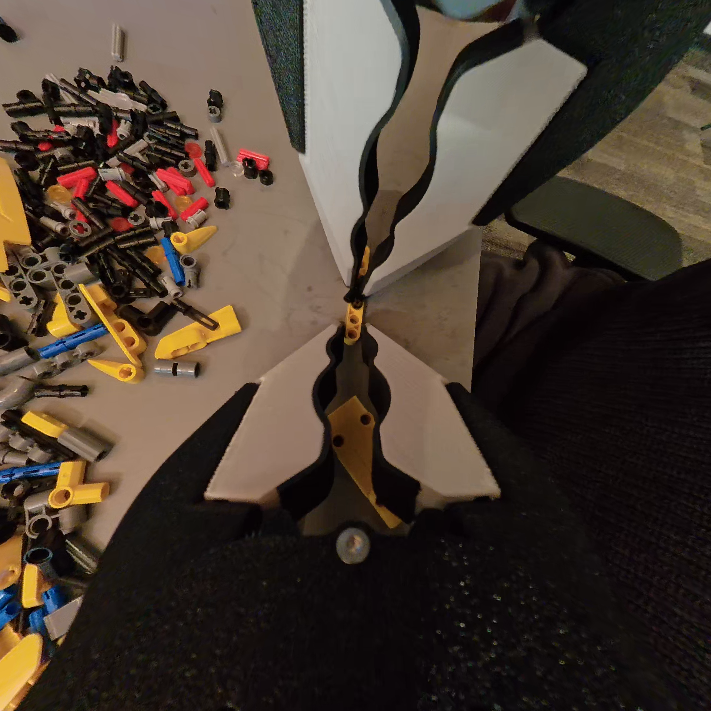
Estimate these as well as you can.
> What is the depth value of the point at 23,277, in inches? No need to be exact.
5 in
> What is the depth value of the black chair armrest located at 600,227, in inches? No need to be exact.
13 in
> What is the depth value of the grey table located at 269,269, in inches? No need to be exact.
6 in
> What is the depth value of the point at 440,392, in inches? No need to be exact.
4 in
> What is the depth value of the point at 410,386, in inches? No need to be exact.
4 in
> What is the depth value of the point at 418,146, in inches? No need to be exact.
8 in
